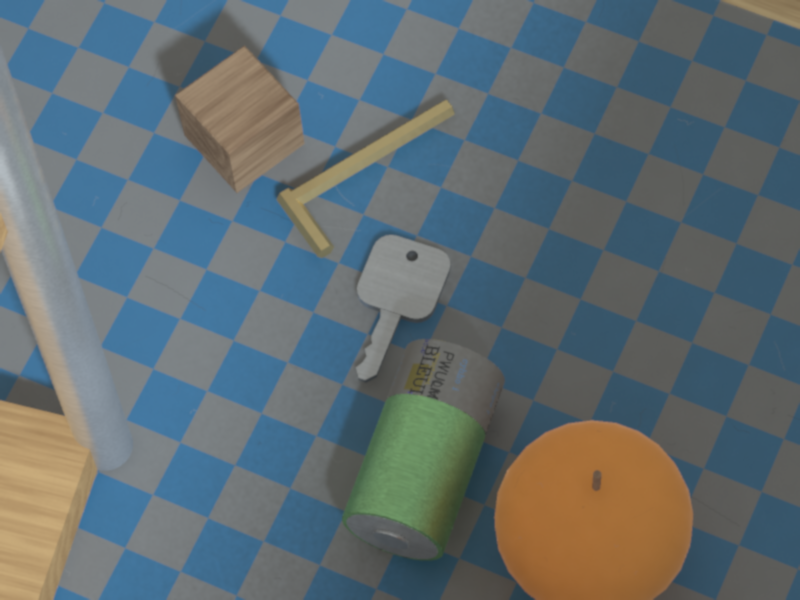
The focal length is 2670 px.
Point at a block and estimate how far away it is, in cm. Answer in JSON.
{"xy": [240, 119], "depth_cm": 86.8}
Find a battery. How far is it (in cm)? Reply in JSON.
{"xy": [424, 449], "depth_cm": 81.2}
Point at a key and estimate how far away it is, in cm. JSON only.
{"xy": [398, 291], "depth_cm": 86.8}
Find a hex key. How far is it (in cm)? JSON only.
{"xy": [348, 169], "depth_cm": 88.5}
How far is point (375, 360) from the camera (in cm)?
85.8
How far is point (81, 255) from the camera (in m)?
0.881
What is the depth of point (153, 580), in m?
0.832
